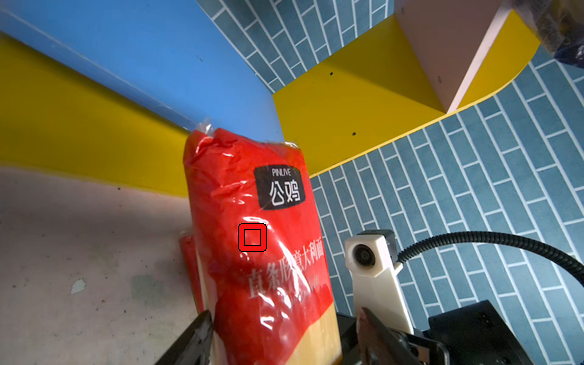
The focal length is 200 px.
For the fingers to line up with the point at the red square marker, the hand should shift 1.3 centimetres left.
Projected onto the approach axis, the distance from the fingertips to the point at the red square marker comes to 1.5 centimetres.
